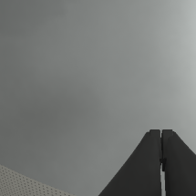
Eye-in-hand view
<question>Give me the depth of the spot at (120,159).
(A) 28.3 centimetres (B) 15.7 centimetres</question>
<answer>A</answer>
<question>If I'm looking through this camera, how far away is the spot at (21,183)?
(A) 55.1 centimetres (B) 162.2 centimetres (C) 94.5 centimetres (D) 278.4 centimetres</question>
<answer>B</answer>
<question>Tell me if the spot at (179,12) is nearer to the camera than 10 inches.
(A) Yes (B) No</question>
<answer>A</answer>
